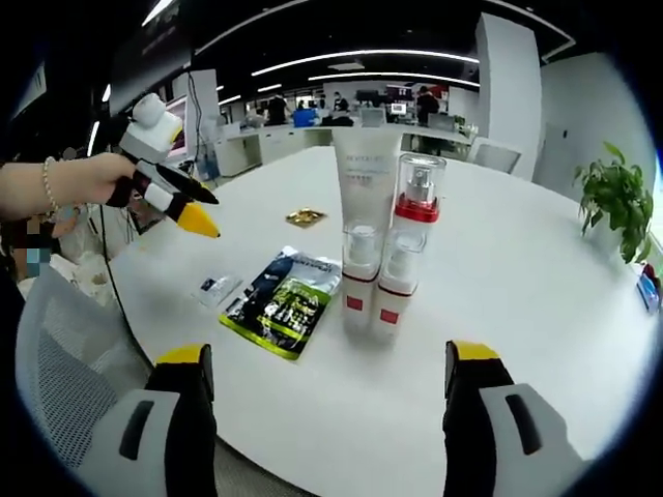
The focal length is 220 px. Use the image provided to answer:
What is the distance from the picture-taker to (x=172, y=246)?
15.46 inches

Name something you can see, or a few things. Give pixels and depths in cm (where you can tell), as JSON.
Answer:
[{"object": "bench", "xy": [518, 280]}, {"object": "pump bottles", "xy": [382, 280], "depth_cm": 15.8}]

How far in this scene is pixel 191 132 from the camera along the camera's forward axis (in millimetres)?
566

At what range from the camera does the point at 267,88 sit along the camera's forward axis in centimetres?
432.2

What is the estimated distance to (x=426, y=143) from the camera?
8.664 feet

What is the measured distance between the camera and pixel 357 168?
0.18 metres

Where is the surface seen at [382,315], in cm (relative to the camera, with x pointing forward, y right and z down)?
(17.5, 4.6, 5.5)

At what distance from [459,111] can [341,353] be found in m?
5.70

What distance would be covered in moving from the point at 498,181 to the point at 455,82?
5085 mm

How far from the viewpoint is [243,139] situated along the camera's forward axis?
3.25 metres

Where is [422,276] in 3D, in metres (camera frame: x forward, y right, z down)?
(0.281, 0.129, 0.038)

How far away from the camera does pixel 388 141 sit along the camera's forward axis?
160mm

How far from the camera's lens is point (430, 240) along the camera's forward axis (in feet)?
1.14

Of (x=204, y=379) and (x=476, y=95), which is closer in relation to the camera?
(x=204, y=379)

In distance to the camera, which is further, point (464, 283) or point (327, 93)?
point (327, 93)

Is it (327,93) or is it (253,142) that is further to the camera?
(327,93)

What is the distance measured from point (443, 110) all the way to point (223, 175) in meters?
4.96

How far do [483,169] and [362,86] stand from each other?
494.8cm
